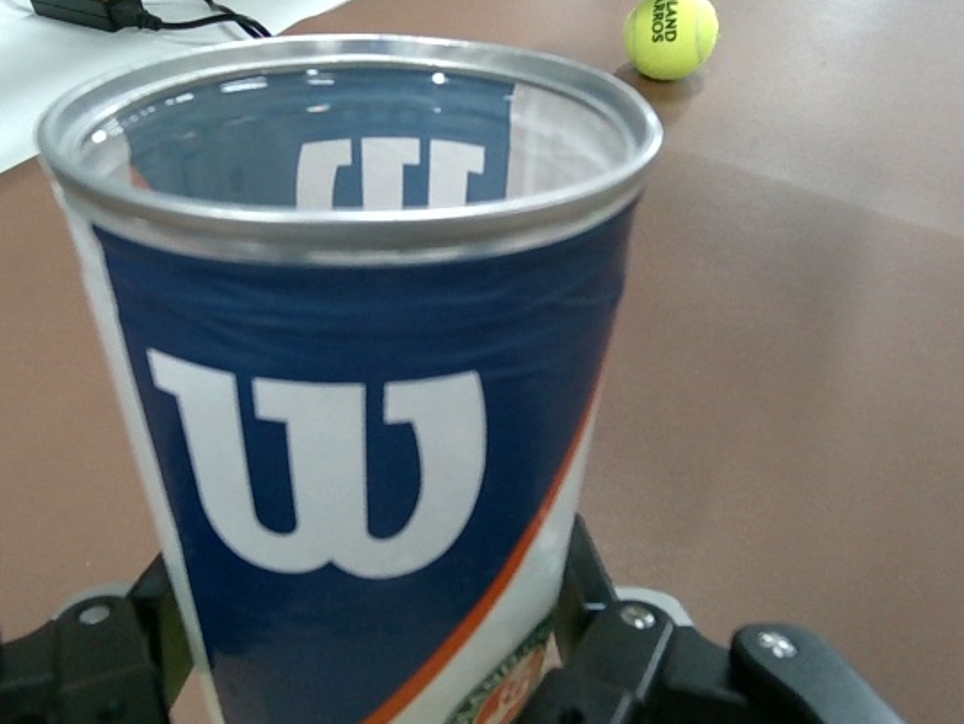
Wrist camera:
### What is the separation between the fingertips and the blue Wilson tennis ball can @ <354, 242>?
0.112 m

